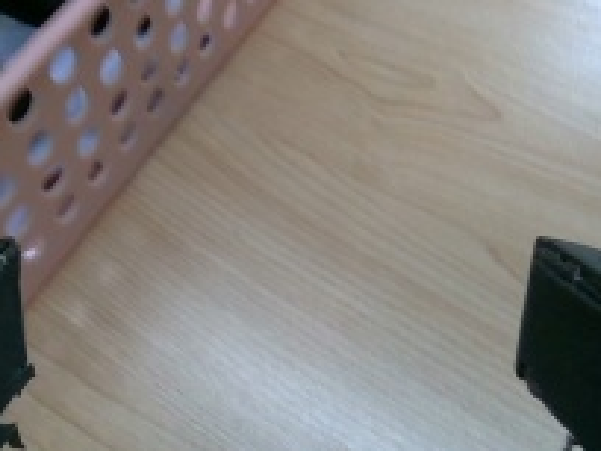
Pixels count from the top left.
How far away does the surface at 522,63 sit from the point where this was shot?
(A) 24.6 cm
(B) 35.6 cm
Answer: A
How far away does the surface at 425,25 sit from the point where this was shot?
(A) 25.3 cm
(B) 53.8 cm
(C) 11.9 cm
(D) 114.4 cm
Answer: A
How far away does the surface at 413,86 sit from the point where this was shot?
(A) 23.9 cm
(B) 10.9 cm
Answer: A
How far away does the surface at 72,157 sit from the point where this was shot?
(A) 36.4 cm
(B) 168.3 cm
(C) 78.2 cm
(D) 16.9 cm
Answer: D
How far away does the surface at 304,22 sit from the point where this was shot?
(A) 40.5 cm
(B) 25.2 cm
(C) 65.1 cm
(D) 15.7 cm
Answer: B
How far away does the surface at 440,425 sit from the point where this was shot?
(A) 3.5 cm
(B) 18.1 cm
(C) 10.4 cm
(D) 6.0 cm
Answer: B
